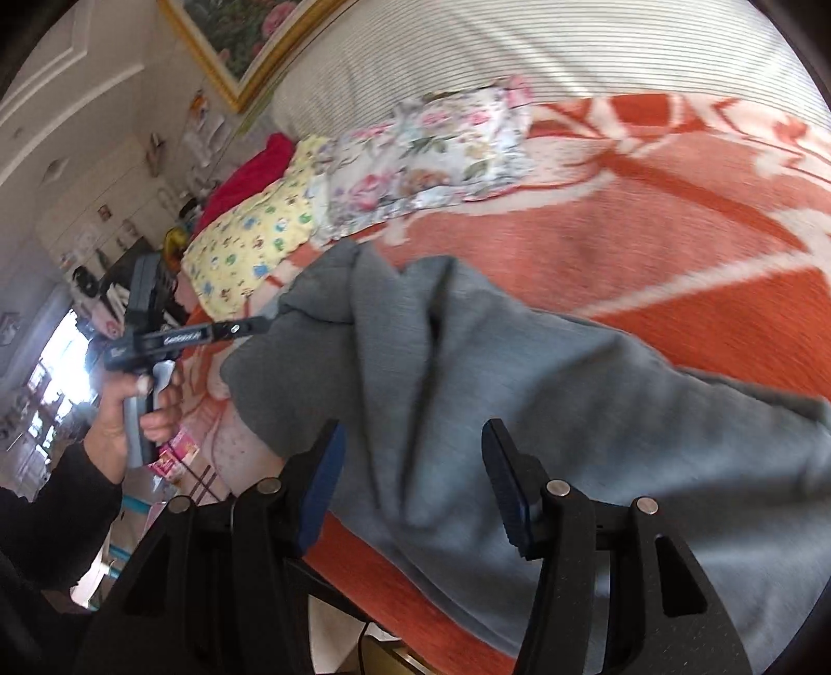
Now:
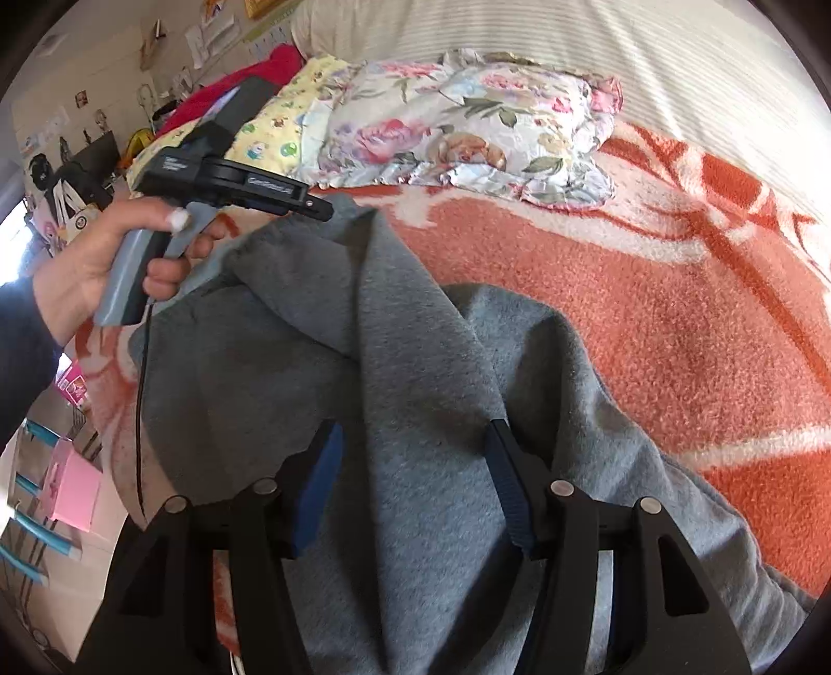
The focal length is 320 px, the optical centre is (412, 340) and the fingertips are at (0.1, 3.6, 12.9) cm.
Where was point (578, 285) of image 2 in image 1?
[497, 241]
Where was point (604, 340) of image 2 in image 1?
[515, 267]
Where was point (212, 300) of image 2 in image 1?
[277, 324]
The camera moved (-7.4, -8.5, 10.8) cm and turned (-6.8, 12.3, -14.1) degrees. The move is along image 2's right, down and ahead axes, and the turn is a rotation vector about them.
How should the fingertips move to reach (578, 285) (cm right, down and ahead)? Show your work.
In image 1: (497, 241)
Lens distortion: too large to triangulate
Depth ≈ 21.4 cm
Right of the camera ≈ 12.4 cm
Down from the camera ≈ -4.1 cm
Offset = (right, down, depth) − fingertips = (12.4, -4.1, 21.4) − (0.1, 3.6, 12.9) = (12.3, -7.7, 8.5) cm
Between the fingers? no
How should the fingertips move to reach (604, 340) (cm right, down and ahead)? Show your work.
In image 1: (515, 267)
Lens distortion: too large to triangulate
Depth ≈ 18.4 cm
Right of the camera ≈ 12.7 cm
Down from the camera ≈ 0.0 cm
Offset = (right, down, depth) − fingertips = (12.7, 0.0, 18.4) − (0.1, 3.6, 12.9) = (12.6, -3.6, 5.5) cm
Between the fingers? no
